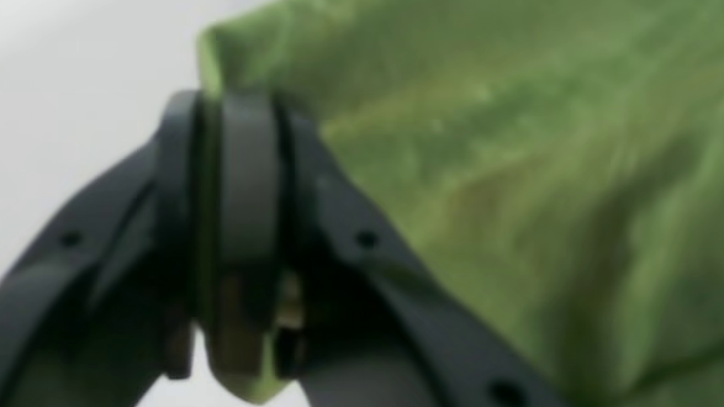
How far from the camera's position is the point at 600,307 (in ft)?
0.605

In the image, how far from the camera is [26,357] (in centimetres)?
6.1

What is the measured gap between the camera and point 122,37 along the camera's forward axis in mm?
196

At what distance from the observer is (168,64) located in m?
0.197

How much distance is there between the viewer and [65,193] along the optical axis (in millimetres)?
213

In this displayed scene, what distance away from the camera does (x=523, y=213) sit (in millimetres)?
177

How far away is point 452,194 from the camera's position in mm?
173

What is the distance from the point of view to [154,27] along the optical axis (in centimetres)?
19.4

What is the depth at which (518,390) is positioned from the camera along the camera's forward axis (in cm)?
6.9

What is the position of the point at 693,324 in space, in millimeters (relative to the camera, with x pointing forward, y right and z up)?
(187, 80, -30)
